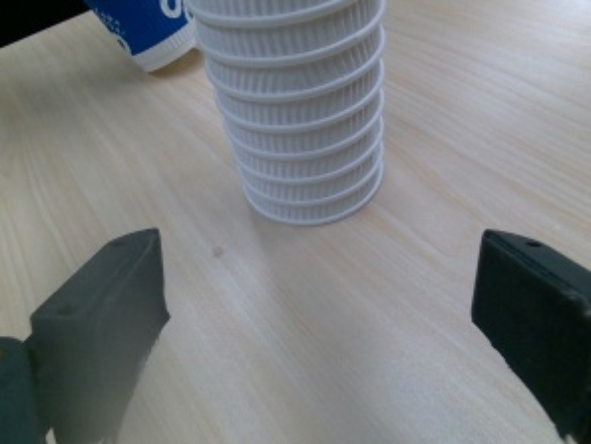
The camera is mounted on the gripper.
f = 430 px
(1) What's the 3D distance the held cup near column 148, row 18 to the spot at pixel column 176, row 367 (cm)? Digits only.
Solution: 25.9
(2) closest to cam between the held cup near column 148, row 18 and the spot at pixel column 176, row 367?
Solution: spot at pixel column 176, row 367
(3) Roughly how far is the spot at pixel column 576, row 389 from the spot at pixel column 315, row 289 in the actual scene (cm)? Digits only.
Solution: 13.1
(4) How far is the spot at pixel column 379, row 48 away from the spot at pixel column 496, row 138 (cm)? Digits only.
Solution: 10.8
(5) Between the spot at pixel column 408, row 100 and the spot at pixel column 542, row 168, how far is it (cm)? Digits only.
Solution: 9.2
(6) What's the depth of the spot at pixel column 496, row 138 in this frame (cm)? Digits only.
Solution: 24.7
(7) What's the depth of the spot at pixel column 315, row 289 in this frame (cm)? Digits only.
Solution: 19.8
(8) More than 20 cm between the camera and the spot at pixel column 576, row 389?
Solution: nope
